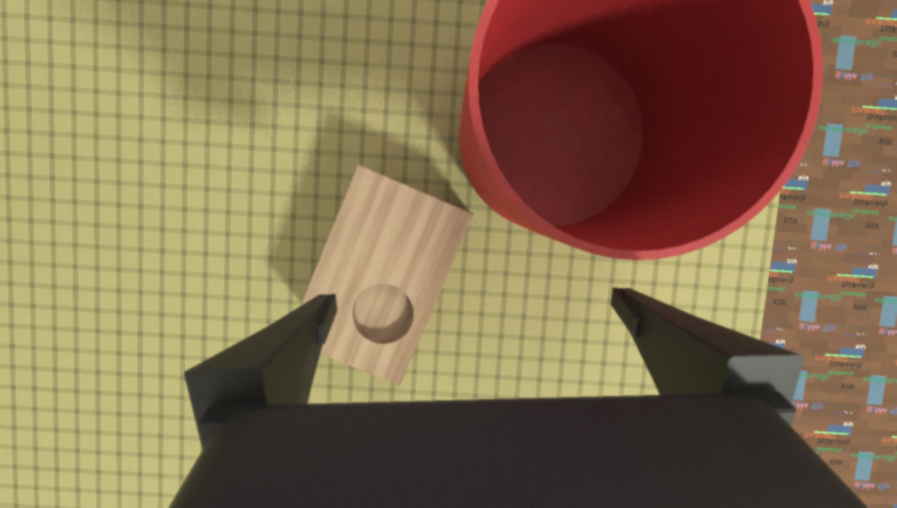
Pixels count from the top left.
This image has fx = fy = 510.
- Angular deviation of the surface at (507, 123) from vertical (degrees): 90
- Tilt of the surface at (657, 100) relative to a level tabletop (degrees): 89
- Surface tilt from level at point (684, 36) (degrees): 90
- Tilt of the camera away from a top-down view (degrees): 6
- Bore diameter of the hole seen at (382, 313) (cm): 3
